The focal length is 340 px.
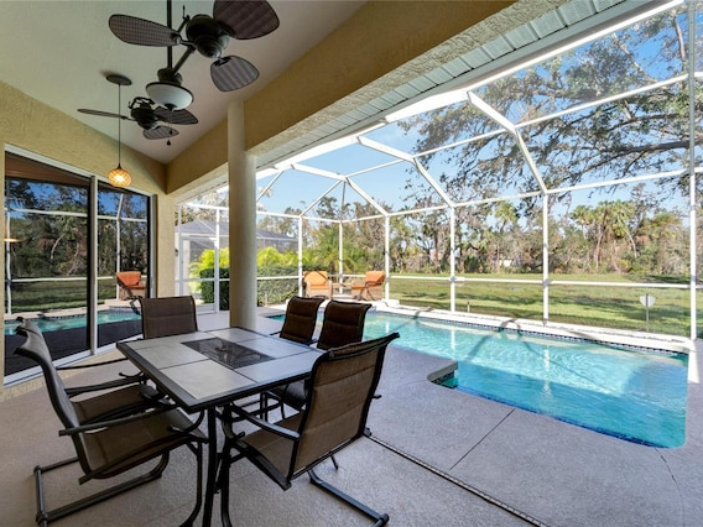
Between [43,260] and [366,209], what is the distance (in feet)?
25.8

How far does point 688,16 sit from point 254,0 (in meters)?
4.98

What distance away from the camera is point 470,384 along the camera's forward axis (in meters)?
4.19

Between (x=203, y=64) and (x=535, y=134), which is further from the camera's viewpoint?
(x=535, y=134)

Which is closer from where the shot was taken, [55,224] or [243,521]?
[243,521]

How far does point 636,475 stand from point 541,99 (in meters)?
5.23

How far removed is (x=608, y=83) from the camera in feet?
15.5

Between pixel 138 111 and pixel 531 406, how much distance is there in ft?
15.6

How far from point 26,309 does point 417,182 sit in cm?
875

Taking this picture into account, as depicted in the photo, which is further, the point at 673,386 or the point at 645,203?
the point at 645,203

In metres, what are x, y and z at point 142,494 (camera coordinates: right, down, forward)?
(-1.18, 1.31, 1.94)

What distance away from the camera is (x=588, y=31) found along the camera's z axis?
2742mm

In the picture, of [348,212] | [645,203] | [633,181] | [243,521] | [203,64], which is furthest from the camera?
[348,212]

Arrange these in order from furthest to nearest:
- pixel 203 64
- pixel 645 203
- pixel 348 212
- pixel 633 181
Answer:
pixel 348 212 → pixel 645 203 → pixel 633 181 → pixel 203 64

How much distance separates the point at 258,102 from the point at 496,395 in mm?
4385

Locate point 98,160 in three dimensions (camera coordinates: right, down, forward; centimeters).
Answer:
(-358, -146, 486)

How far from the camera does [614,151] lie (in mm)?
6747

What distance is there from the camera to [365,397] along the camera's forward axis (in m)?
1.70

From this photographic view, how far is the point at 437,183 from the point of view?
7.46 m

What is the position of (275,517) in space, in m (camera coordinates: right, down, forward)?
(-0.39, 1.31, 1.74)

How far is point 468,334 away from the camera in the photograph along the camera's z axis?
21.8 feet

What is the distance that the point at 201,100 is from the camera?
13.5 feet

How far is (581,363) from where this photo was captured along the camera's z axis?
4887mm
